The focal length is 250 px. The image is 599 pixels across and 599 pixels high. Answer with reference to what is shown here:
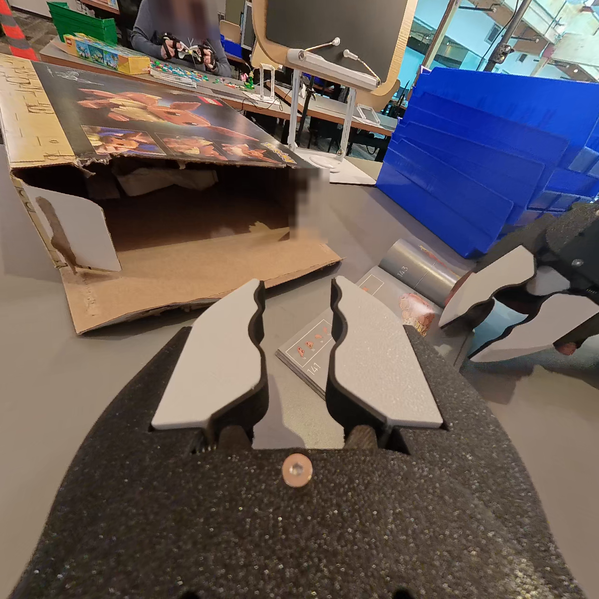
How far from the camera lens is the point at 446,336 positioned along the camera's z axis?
0.859ft

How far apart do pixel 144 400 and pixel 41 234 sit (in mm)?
191

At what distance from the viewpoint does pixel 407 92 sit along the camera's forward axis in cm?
430.6

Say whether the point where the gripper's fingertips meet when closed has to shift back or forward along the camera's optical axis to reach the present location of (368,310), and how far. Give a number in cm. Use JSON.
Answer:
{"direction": "back", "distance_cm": 4.3}

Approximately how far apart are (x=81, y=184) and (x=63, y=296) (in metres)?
0.163

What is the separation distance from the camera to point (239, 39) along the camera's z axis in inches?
115.54

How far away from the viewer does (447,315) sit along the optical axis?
229 millimetres

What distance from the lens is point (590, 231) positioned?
0.628ft

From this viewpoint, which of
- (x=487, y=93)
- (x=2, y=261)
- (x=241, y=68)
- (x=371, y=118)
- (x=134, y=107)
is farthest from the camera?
(x=241, y=68)

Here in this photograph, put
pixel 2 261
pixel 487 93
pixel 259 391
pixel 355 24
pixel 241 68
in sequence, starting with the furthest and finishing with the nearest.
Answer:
pixel 241 68 > pixel 355 24 > pixel 487 93 > pixel 2 261 > pixel 259 391

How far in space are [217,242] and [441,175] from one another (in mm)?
396

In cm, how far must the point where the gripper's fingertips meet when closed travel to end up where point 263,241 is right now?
17.1

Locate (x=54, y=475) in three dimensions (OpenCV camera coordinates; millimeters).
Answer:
(-117, 84, 120)

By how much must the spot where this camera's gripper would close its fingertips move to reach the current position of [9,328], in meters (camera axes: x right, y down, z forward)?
(-0.183, 0.028, 0.015)

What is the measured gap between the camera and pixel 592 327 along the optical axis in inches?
7.28

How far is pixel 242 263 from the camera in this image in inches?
10.24

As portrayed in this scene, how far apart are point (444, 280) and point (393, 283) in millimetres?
53

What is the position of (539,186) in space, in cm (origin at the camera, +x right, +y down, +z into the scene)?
(30.8, -14.5, 32.3)

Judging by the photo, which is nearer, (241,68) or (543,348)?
(543,348)

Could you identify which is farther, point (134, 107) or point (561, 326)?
point (134, 107)

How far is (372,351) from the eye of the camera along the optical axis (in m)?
0.082

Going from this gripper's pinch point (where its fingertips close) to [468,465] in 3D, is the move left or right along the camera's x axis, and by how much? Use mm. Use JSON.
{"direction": "right", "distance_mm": 37}

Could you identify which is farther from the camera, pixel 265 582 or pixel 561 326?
pixel 561 326

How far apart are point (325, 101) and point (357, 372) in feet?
8.060

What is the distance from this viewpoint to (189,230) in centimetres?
27.4

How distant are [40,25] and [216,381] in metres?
7.422

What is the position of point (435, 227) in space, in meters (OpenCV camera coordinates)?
(0.247, -0.130, 0.457)
